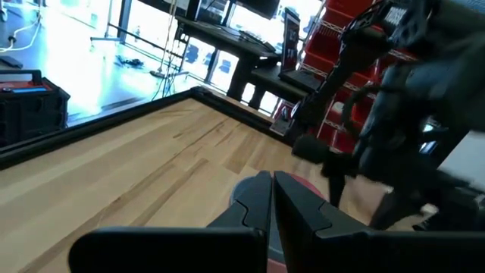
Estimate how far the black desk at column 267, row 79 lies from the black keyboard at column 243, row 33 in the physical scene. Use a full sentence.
In the real scene, the black keyboard at column 243, row 33 and the black desk at column 267, row 79 are separated by 33.1 centimetres, point to point.
